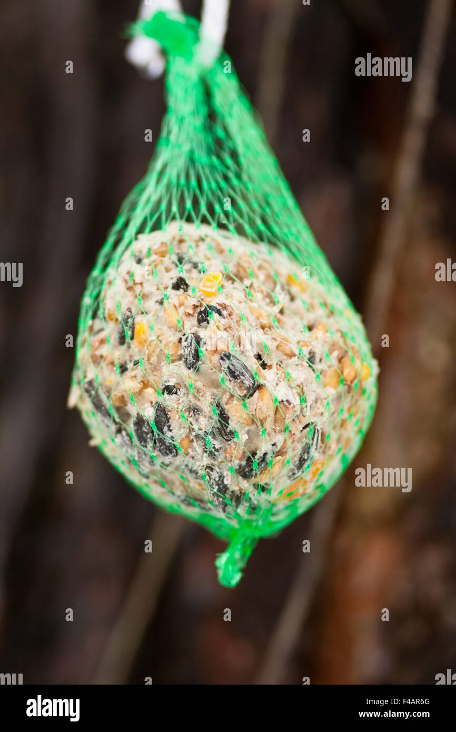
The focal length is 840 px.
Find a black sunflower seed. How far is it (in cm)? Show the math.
Location: (163, 432)
Endpoints: (158, 403), (168, 457)
Apparent span = sqrt((168 - 158)^2 + (457 - 403)^2) = 55 px
Real span ≈ 1.2 cm
Depth = focal length * real span / apparent span = 840 * 1.2 / 55 = 18.3 cm
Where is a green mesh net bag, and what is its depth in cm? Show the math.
Location: (219, 324)
Endpoints: (184, 17), (241, 574)
Apparent span = sqrt((241 - 184)^2 + (574 - 17)^2) = 560 px
Real span ≈ 12.6 cm
Depth = focal length * real span / apparent span = 840 * 12.6 / 560 = 18.9 cm
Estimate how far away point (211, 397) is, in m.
0.176
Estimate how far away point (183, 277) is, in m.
0.183
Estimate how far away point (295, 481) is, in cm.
18.7
